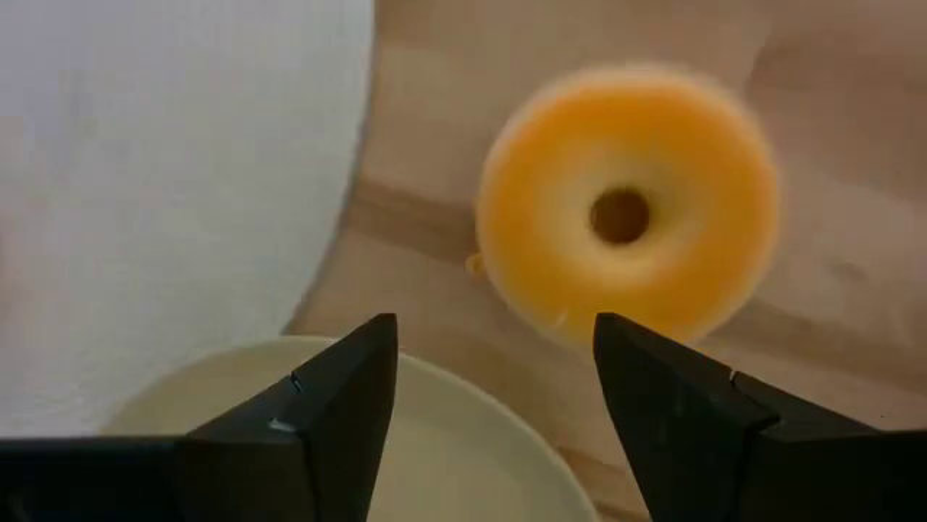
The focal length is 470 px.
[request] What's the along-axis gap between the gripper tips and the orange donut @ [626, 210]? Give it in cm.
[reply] 4.2 centimetres.
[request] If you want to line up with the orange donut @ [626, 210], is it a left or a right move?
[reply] Right.
